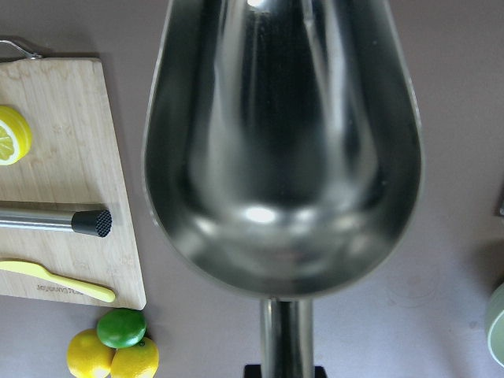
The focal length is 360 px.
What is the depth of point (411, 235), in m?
0.409
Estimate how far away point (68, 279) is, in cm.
48.8
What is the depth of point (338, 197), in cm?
14.9
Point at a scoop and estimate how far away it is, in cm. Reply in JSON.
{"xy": [282, 153], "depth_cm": 15.1}
